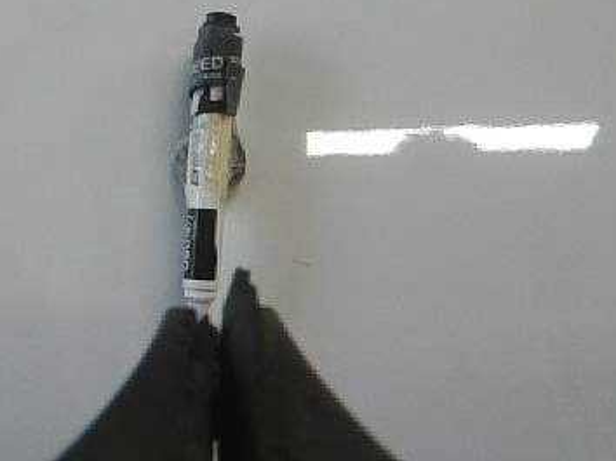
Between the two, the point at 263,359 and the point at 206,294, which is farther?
the point at 206,294

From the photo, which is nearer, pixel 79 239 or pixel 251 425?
pixel 251 425

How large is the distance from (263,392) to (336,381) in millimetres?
274

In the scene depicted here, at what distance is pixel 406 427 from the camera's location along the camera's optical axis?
1.201 feet

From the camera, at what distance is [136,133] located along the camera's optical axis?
0.359 m

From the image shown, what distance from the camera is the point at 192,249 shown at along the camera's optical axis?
1.107ft

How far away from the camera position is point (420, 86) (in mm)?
366

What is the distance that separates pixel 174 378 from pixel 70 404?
10.90 inches

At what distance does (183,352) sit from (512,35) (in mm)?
297

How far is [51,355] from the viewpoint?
357 millimetres

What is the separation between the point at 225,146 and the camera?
33.9 centimetres

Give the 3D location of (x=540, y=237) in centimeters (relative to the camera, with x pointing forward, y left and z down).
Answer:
(36.9, -9.6, 0.2)

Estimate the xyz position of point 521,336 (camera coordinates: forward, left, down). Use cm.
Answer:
(36.8, -8.7, 4.3)

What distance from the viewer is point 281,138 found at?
1.192 feet

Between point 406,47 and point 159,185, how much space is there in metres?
0.121

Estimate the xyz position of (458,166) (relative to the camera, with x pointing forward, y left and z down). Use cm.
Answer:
(36.7, -6.3, -2.7)

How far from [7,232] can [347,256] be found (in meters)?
0.145

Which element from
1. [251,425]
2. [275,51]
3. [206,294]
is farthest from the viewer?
[275,51]

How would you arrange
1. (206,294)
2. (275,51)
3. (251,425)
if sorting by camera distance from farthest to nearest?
(275,51), (206,294), (251,425)

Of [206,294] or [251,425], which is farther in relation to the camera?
[206,294]

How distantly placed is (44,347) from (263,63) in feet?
0.501

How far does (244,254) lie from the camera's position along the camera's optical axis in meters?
0.363

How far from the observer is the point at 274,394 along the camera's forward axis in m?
0.095
